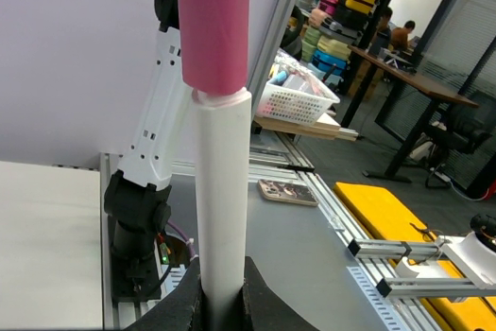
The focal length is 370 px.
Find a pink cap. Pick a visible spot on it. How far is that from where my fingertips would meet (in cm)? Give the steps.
Where the fingertips would meet: pixel (222, 265), depth ≈ 14.9 cm
Pink cap: pixel (213, 16), depth ≈ 6.3 cm
Forward = object depth - fingertip depth = 6.3 - 14.9 = -8.6 cm
Right of the fingertips ≈ -0.1 cm
Down from the fingertips ≈ -5.3 cm
Distance = √(forward² + right² + down²) = √((-8.6)² + (-0.1)² + (-5.3)²) = 10.1 cm
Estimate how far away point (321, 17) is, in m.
4.56
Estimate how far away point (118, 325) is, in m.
0.49
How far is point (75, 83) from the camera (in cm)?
70.5
